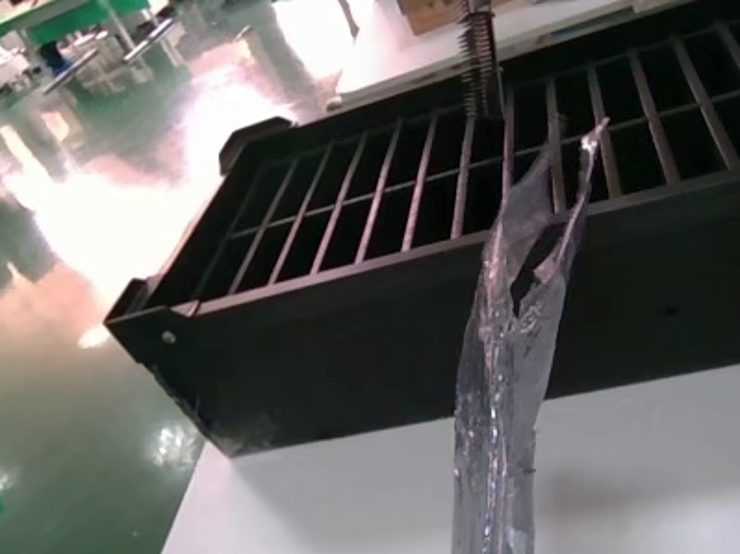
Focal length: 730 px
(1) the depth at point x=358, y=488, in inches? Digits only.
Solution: 21.9
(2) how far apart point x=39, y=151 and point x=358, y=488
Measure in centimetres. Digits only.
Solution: 512.0
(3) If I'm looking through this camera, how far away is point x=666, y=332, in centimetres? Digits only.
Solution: 48.6
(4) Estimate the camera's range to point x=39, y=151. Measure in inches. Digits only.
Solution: 199.9
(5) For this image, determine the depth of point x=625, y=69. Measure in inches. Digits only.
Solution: 26.2
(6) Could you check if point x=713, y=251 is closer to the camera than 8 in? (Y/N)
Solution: N
